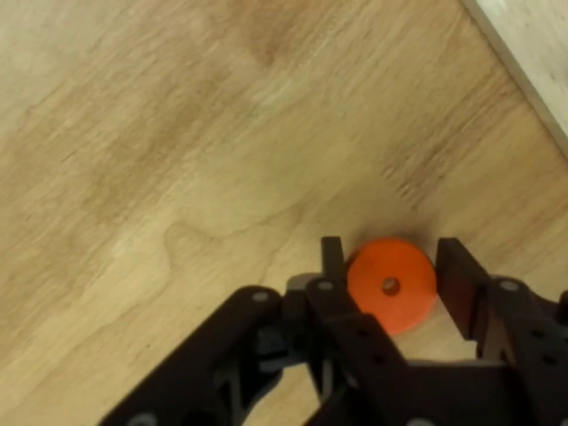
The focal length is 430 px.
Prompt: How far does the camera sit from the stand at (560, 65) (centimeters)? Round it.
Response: 16

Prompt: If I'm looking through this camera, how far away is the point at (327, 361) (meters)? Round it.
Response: 0.10

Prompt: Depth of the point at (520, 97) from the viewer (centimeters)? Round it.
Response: 17

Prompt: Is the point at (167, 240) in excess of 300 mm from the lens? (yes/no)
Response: no

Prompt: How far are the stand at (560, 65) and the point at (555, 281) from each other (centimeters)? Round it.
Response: 9

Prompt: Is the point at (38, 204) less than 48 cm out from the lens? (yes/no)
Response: yes

